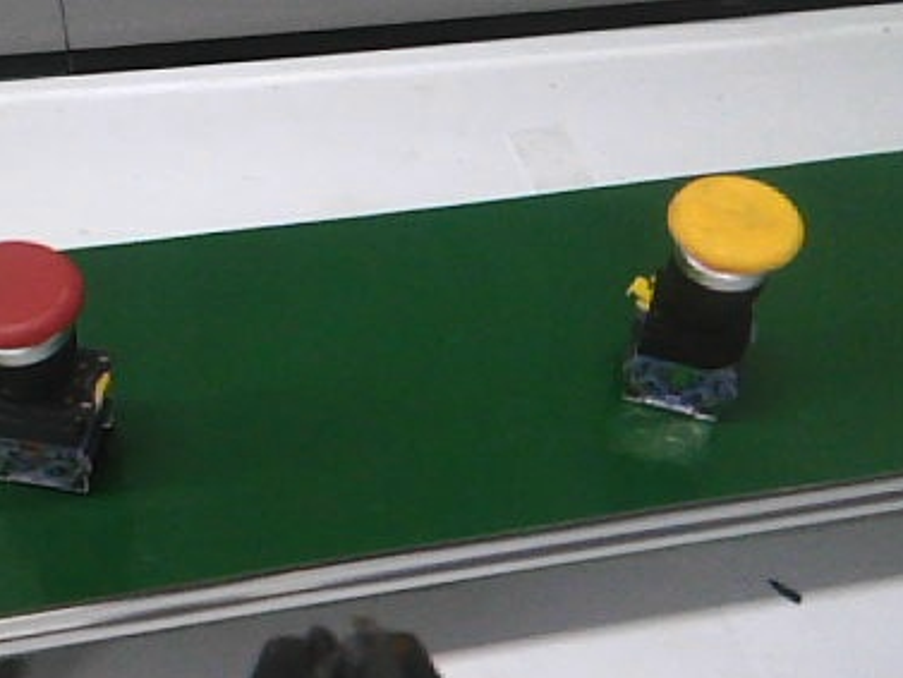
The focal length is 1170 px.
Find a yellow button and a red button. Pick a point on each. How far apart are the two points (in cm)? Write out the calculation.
Yellow button: at (738, 226), depth ~ 34.0 cm
Red button: at (10, 293), depth ~ 31.4 cm
Difference across the image ~ 20.4 cm
Depth difference = 34.0 - 31.4 = 2.6 cm
Distance = sqrt(difference across the image**2 + depth difference**2) = sqrt(20.4**2 + 2.6**2) = 20.6 cm
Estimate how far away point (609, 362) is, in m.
0.400
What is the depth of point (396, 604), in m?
0.420
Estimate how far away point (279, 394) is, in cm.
38.7
